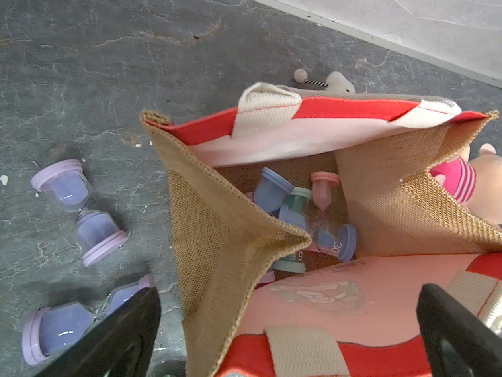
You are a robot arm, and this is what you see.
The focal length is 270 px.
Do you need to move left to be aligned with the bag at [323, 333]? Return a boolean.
False

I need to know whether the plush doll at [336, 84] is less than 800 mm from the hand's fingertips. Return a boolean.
True

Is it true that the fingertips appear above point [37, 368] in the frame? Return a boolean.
True

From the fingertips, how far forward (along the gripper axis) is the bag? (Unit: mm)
32

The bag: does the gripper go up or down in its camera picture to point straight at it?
down

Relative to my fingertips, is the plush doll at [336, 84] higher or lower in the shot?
Higher

